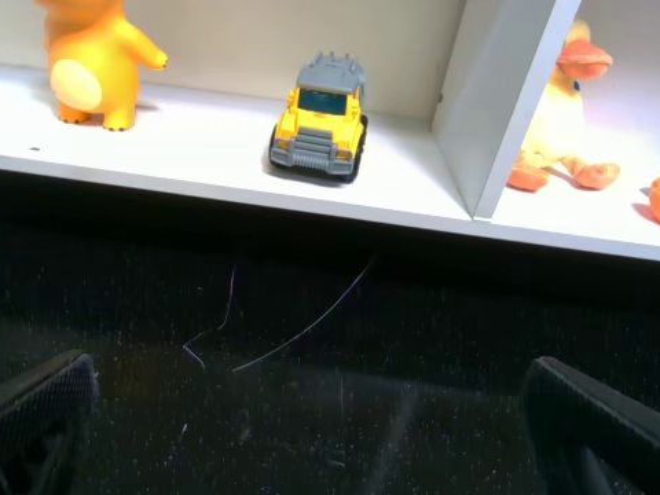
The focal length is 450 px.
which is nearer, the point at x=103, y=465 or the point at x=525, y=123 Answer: the point at x=103, y=465
